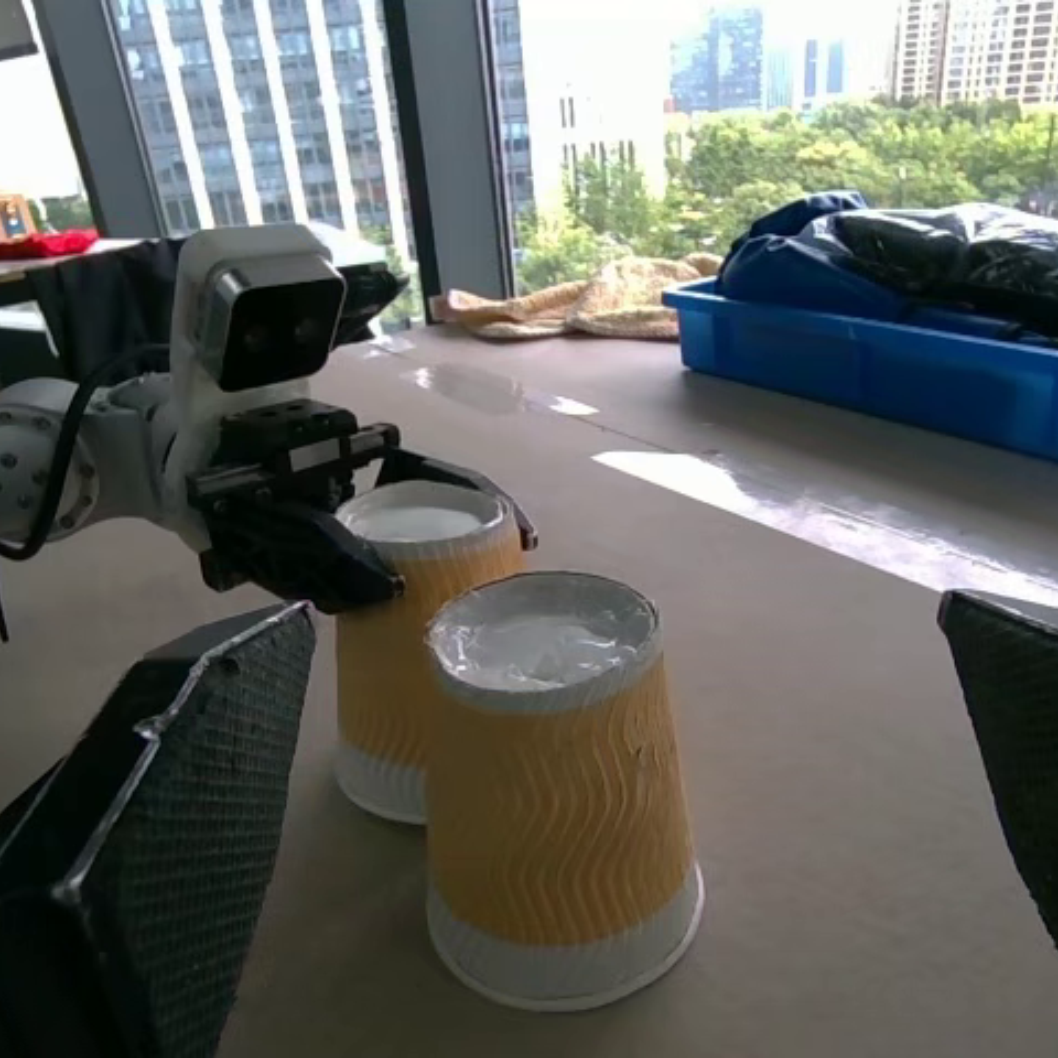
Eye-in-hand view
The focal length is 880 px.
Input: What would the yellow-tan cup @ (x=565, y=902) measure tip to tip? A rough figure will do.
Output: Around 10 cm long.
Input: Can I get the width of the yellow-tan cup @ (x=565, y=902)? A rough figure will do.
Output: I'd say 6 cm.
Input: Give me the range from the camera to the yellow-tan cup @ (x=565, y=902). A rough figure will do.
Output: It's about 20 cm away.
